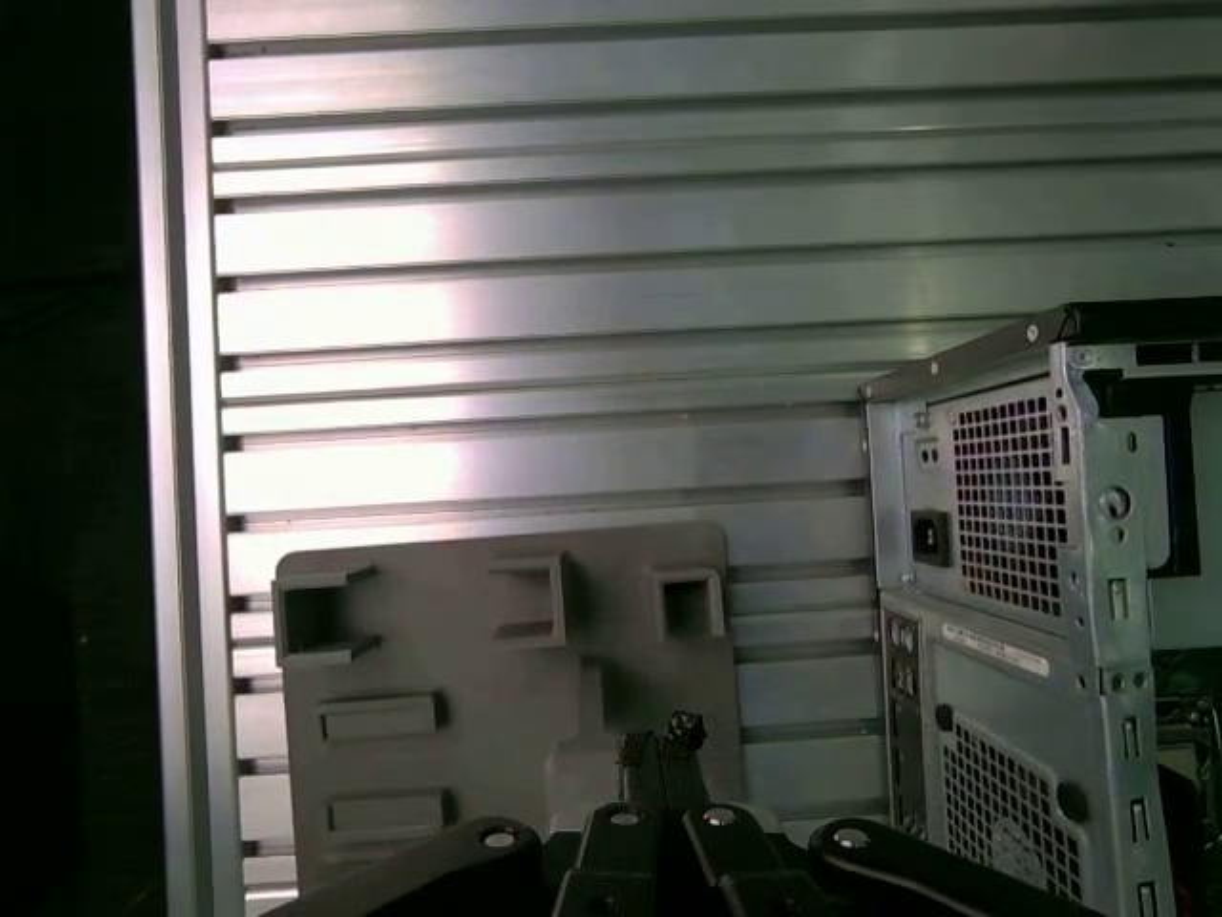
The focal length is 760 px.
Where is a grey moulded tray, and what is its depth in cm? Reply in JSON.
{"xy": [468, 679], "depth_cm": 36.4}
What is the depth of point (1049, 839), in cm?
23.3
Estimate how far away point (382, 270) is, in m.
0.377
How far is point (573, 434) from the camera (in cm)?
37.7
